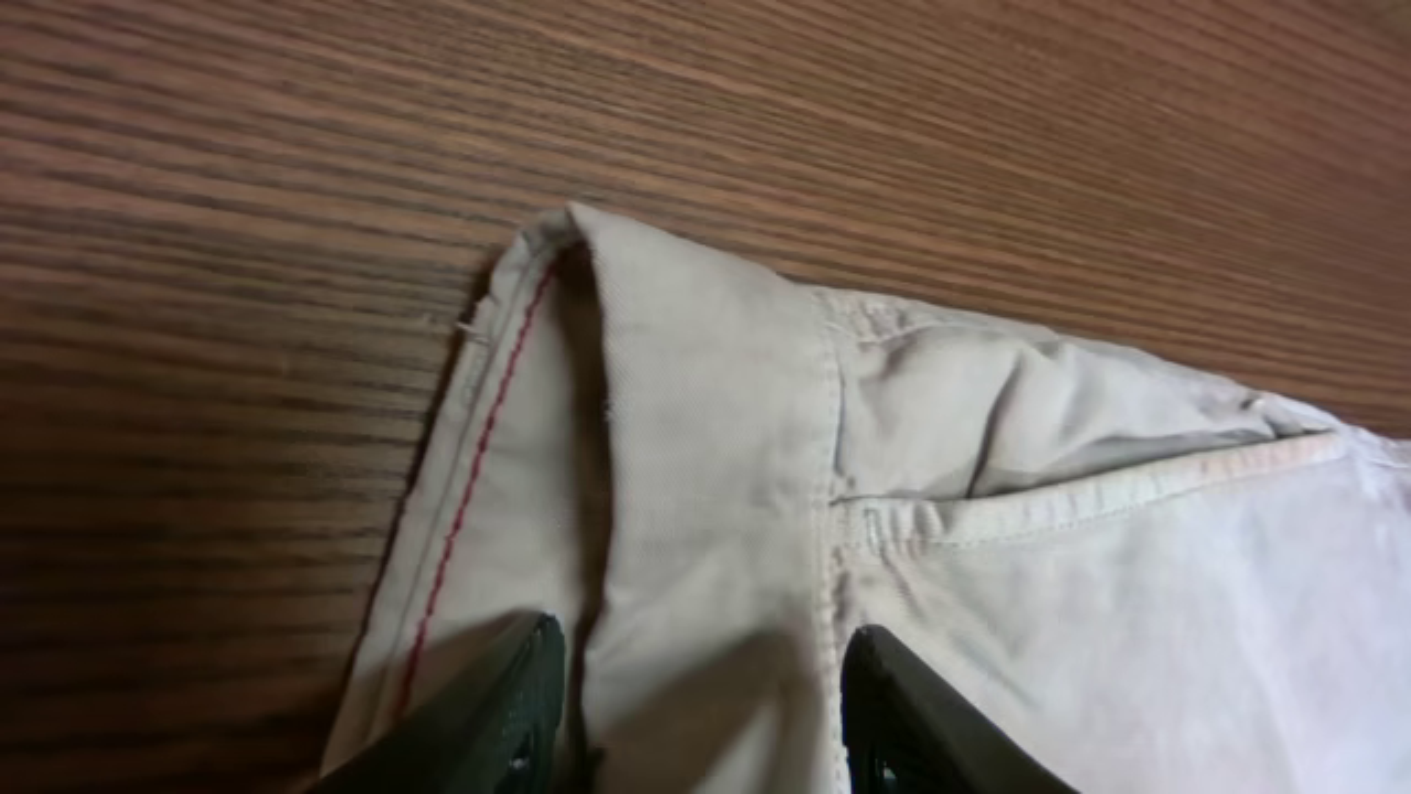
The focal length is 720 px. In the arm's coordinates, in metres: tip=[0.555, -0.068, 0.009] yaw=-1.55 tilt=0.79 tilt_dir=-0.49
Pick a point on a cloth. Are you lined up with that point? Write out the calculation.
Cloth: pixel (757, 462)
Where the gripper would land, going straight down: (657, 640)
Offset right in the picture ≈ 0.016 m
Offset up in the picture ≈ 0.028 m
Picture right, in the arm's axes = (cos(yaw), sin(yaw)) = (cos(-1.55), sin(-1.55)) = (0.021, -1.000)
Picture up, in the arm's axes = (-sin(yaw), cos(yaw)) = (1.000, 0.021)
Move = offset right × picture right + offset up × picture up = 0.016 × (0.021, -1.000) + 0.028 × (1.000, 0.021) = (0.028, -0.015) m
Goal = tip + move = (0.555, -0.068) + (0.028, -0.015) = (0.583, -0.083) m
Length of the move = √(0.028² + (-0.015)²) = 0.032 m
Lined up (within 0.02 m)? 0.032 ≥ 0.02, so no
